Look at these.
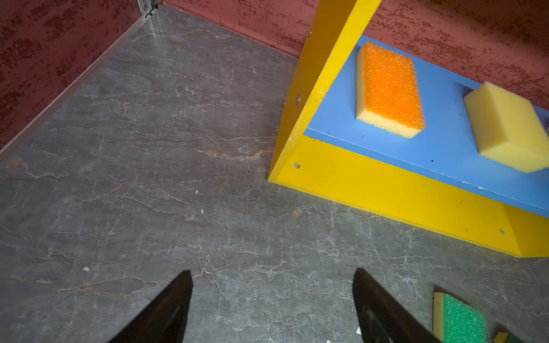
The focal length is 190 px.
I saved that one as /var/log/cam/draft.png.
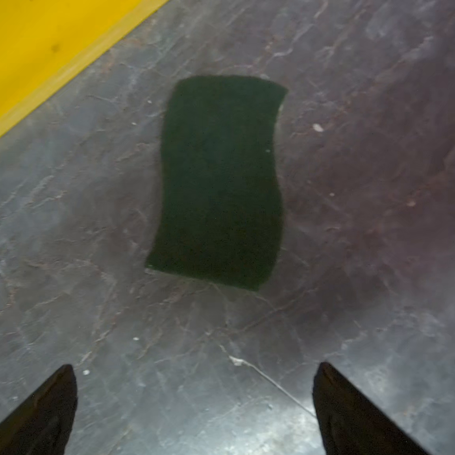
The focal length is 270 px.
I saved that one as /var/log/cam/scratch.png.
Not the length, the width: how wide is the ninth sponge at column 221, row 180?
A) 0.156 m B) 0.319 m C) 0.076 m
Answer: C
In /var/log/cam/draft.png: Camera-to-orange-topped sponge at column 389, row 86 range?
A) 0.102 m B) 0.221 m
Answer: B
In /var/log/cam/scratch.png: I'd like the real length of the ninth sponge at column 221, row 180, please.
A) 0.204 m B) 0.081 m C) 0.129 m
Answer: C
